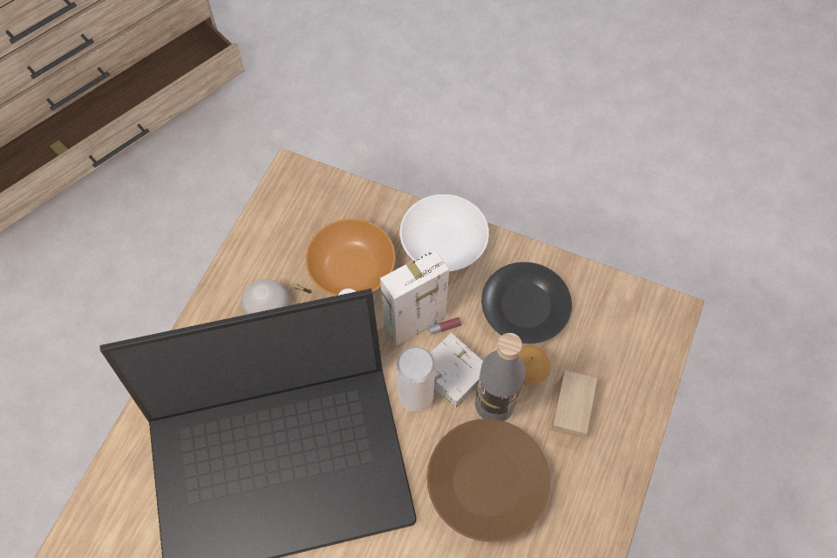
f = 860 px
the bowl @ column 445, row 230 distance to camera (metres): 1.4
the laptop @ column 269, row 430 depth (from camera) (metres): 1.2
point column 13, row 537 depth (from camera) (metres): 1.9
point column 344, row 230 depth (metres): 1.4
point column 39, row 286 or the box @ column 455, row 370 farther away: point column 39, row 286
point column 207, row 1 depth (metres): 2.3
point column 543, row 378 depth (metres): 1.3
